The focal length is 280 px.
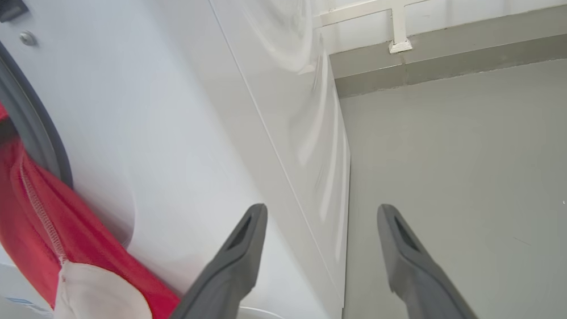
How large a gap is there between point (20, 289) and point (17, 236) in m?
0.309

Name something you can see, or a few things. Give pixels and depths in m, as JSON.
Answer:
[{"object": "washing machine", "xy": [187, 105], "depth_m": 0.157}, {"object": "clothes", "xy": [40, 230], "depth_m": 0.242}, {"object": "white railing", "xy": [397, 7], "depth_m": 0.789}]

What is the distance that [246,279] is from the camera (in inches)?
3.16

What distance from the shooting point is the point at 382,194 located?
54.9cm

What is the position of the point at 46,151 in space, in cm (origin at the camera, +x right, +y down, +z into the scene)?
(-18.9, -0.6, 23.6)

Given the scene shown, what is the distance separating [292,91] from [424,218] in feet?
1.149

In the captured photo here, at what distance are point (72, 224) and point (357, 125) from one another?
0.671 m

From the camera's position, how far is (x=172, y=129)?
0.560 ft

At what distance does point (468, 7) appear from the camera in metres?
0.841

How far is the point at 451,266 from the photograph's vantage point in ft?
1.285

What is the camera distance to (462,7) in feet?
2.770

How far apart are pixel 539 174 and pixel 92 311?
66.8 centimetres

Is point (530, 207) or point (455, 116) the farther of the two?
point (455, 116)

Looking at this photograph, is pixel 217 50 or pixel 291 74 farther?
pixel 291 74

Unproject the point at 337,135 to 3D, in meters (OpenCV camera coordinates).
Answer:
(0.104, -0.046, 0.521)

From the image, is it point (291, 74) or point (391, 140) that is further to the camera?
point (391, 140)

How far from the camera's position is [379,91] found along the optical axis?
0.864 meters

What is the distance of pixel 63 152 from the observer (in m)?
0.237
